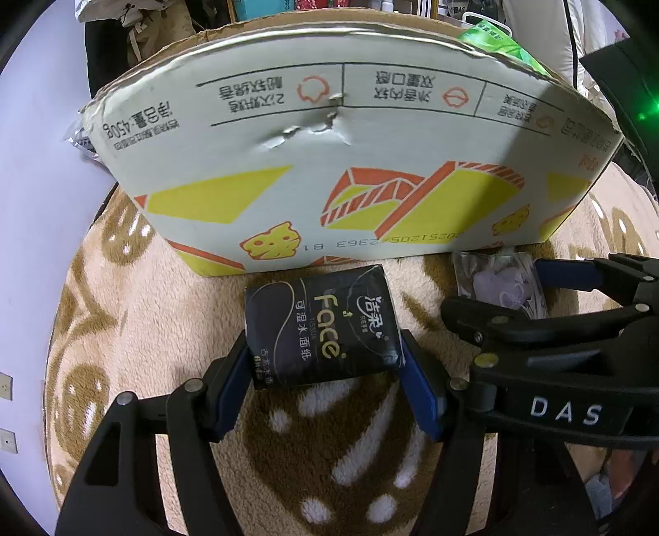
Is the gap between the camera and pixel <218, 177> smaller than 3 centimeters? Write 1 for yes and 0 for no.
0

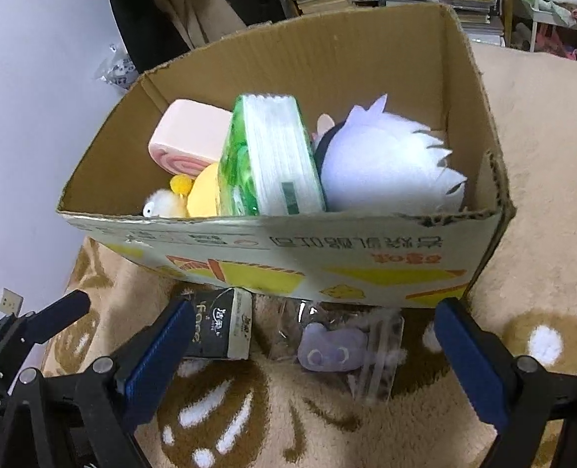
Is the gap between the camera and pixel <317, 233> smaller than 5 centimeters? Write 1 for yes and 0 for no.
0

